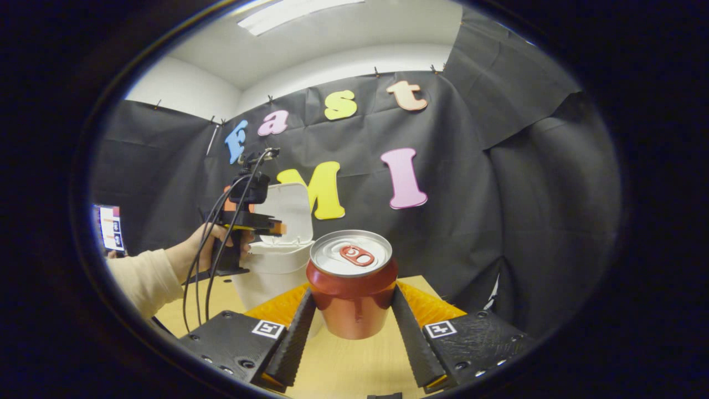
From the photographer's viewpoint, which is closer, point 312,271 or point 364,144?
point 312,271

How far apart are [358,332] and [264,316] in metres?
0.080

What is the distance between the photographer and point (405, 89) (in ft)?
2.441

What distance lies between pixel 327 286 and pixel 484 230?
0.772 m

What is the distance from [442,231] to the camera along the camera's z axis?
68.1 centimetres

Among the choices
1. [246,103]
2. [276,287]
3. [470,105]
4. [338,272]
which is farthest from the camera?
[246,103]

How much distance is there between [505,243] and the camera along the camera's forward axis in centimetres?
55.3

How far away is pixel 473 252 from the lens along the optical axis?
2.047ft

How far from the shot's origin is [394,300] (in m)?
0.118

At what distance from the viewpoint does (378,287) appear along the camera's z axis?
0.096m

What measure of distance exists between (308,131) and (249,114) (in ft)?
2.108

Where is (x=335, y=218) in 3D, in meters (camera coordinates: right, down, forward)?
(-0.094, 0.067, 0.791)

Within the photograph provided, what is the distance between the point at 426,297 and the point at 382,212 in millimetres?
637

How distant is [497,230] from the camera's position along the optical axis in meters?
0.587

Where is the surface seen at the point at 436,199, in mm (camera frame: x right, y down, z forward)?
(332, -29, 686)

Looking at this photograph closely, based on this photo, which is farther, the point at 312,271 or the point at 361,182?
the point at 361,182

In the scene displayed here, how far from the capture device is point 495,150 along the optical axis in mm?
532

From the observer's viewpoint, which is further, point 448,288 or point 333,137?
point 333,137

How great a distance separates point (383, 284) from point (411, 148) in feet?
2.438

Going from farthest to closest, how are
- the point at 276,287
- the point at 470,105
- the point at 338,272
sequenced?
the point at 470,105, the point at 276,287, the point at 338,272

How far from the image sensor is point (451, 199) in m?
0.671

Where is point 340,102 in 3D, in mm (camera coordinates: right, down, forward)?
(-92, -671, 854)

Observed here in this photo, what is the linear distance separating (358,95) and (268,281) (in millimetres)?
1057
